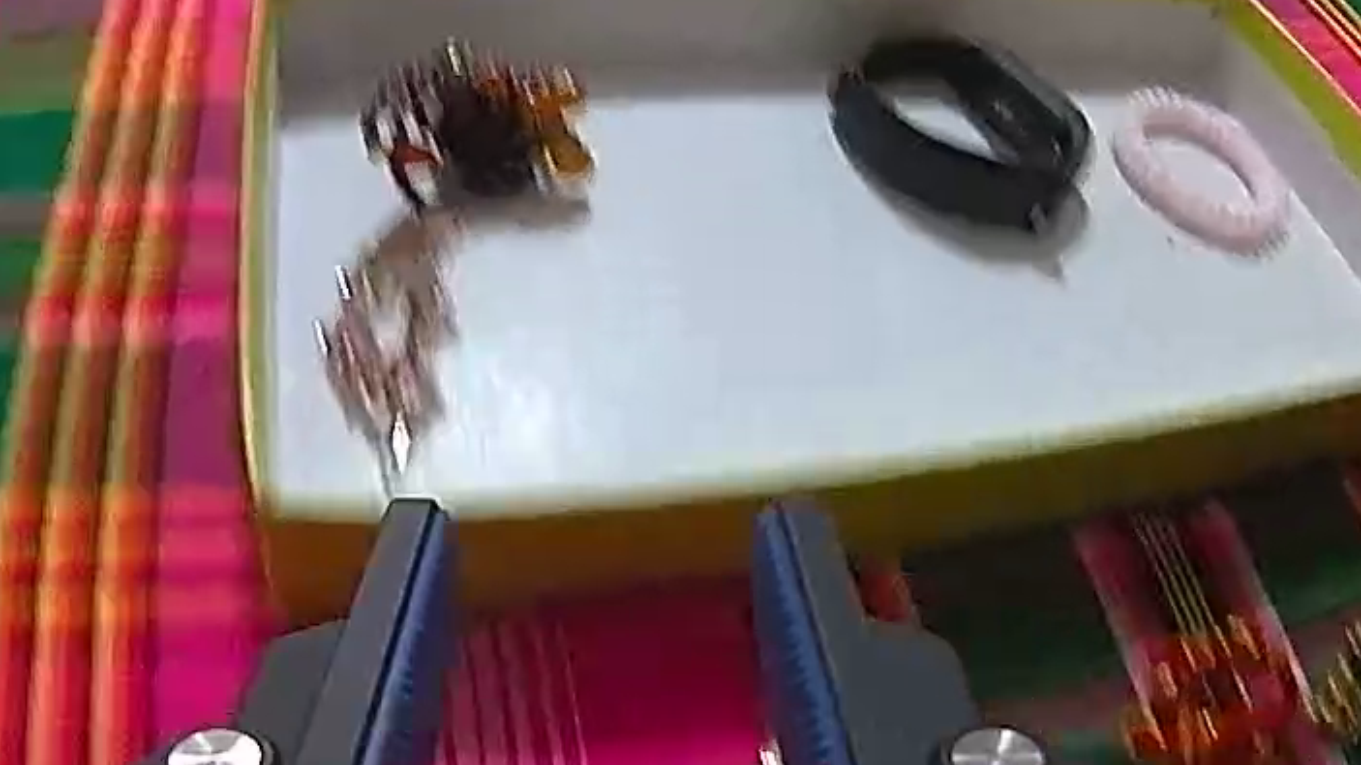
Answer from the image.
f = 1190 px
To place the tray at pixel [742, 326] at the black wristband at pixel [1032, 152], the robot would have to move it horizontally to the right in the image.
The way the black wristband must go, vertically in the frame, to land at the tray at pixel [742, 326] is down.
